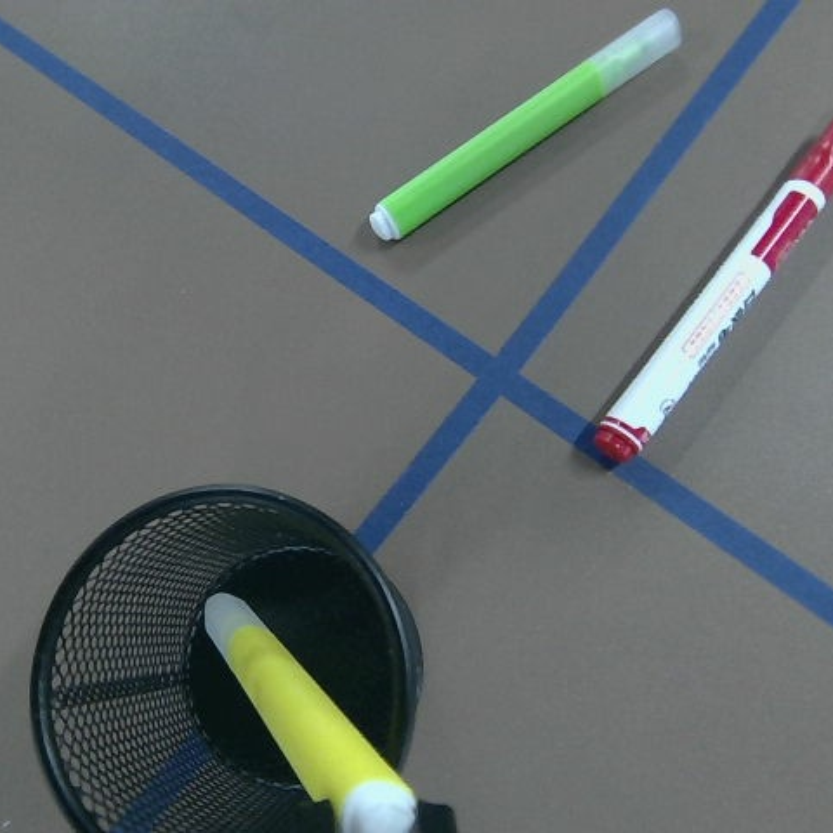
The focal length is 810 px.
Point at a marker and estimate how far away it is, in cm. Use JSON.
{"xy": [658, 386], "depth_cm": 26.3}
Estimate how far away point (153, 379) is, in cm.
31.0
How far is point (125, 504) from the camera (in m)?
0.299
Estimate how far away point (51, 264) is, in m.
0.331
